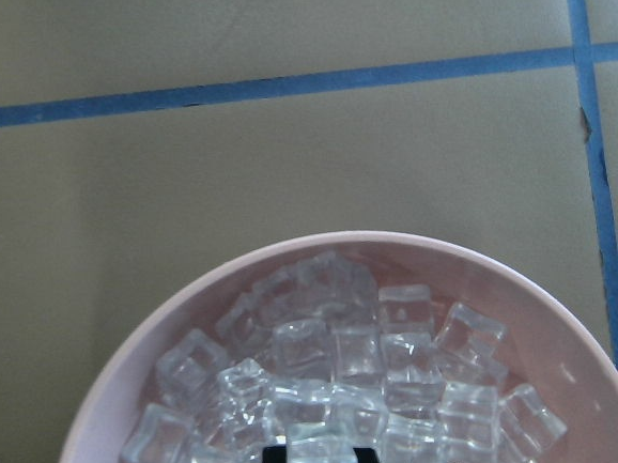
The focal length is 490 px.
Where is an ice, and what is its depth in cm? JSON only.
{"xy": [530, 428], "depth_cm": 20.5}
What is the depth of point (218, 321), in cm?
21.7
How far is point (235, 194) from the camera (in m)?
0.26
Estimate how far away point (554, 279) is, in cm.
26.7
